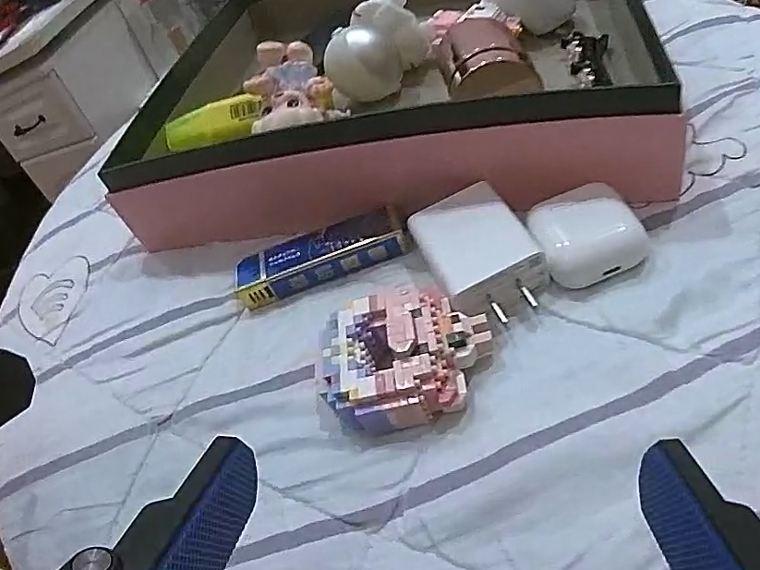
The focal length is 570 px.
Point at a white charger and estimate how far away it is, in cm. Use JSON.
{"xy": [478, 249], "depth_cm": 21.8}
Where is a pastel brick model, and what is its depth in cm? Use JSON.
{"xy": [396, 349], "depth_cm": 19.1}
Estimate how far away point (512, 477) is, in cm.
17.8
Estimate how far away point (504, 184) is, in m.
0.24
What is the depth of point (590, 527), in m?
0.16
